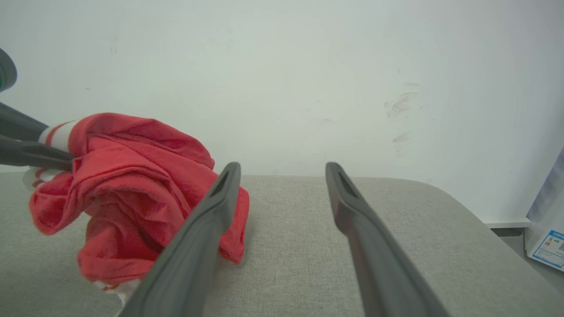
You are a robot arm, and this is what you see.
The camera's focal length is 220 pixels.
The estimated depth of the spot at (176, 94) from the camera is 22.3 inches.
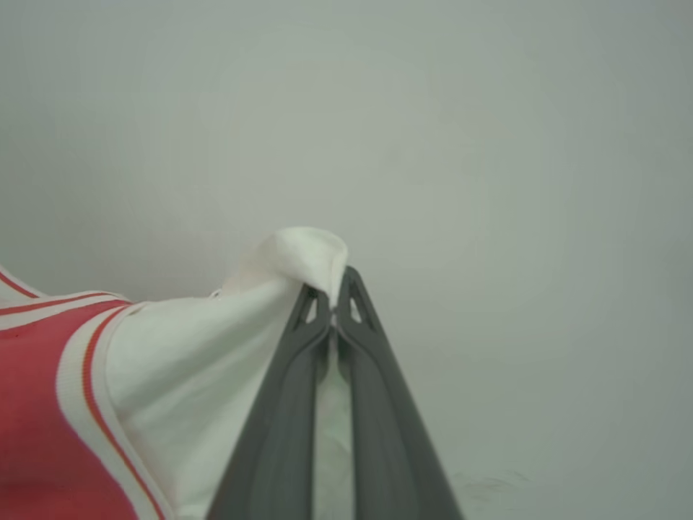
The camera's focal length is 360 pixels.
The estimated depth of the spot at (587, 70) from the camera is 12.3 inches.
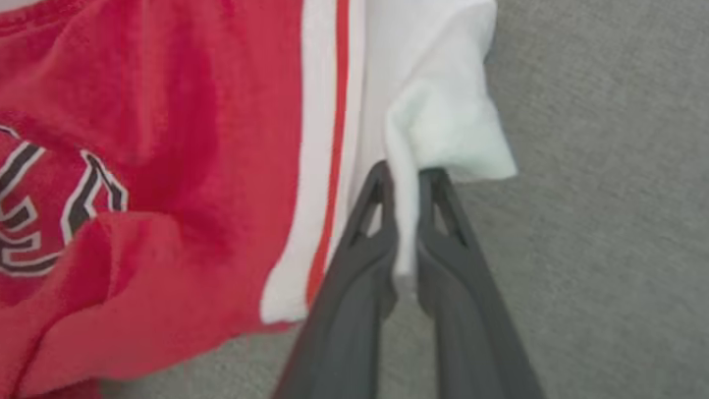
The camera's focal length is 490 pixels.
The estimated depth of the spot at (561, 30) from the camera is 6.8 inches.
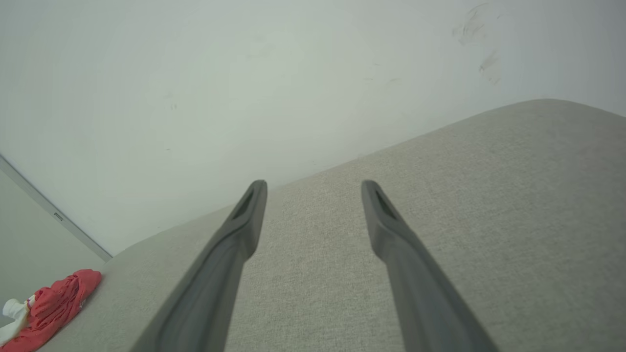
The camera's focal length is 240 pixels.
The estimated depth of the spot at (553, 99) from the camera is 14.6 inches.
